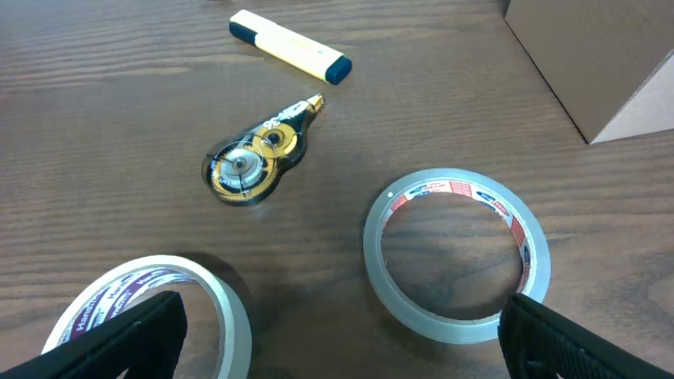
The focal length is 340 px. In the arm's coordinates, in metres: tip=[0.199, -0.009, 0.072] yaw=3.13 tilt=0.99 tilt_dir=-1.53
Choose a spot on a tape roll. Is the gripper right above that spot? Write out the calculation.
Tape roll: pixel (453, 180)
Where the gripper would land: (349, 345)
Gap right in the image ≈ 0.062 m
Gap up in the image ≈ 0.089 m
Image right, in the arm's axes = (cos(yaw), sin(yaw)) = (cos(3.13), sin(3.13)) = (-1.000, 0.012)
Image up, in the arm's axes = (-sin(yaw), cos(yaw)) = (-0.012, -1.000)
Move = gap right × image right + gap up × image up = 0.062 × (-1.000, 0.012) + 0.089 × (-0.012, -1.000) = (-0.063, -0.088) m
New position = tip + move = (0.199, -0.009) + (-0.063, -0.088) = (0.136, -0.097) m
Distance to move = √((-0.063)² + (-0.088)²) = 0.108 m
Lined up (within 0.02 m)? 0.108 ≥ 0.02, so no
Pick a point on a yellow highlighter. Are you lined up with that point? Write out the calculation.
Yellow highlighter: pixel (310, 56)
Where the gripper would land: (349, 345)
Gap right in the image ≈ -0.028 m
Gap up in the image ≈ 0.199 m
Image right, in the arm's axes = (cos(yaw), sin(yaw)) = (cos(3.13), sin(3.13)) = (-1.000, 0.012)
Image up, in the arm's axes = (-sin(yaw), cos(yaw)) = (-0.012, -1.000)
Move = gap right × image right + gap up × image up = -0.028 × (-1.000, 0.012) + 0.199 × (-0.012, -1.000) = (0.026, -0.199) m
New position = tip + move = (0.199, -0.009) + (0.026, -0.199) = (0.225, -0.208) m
Distance to move = √(0.026² + (-0.199)²) = 0.201 m
Lined up (within 0.02 m)? 0.201 ≥ 0.02, so no
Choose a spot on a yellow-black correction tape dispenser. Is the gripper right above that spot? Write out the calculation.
Yellow-black correction tape dispenser: pixel (246, 162)
Where the gripper would land: (349, 345)
Gap right in the image ≈ -0.063 m
Gap up in the image ≈ 0.104 m
Image right, in the arm's axes = (cos(yaw), sin(yaw)) = (cos(3.13), sin(3.13)) = (-1.000, 0.012)
Image up, in the arm's axes = (-sin(yaw), cos(yaw)) = (-0.012, -1.000)
Move = gap right × image right + gap up × image up = -0.063 × (-1.000, 0.012) + 0.104 × (-0.012, -1.000) = (0.062, -0.105) m
New position = tip + move = (0.199, -0.009) + (0.062, -0.105) = (0.261, -0.114) m
Distance to move = √(0.062² + (-0.105)²) = 0.122 m
Lined up (within 0.02 m)? 0.122 ≥ 0.02, so no
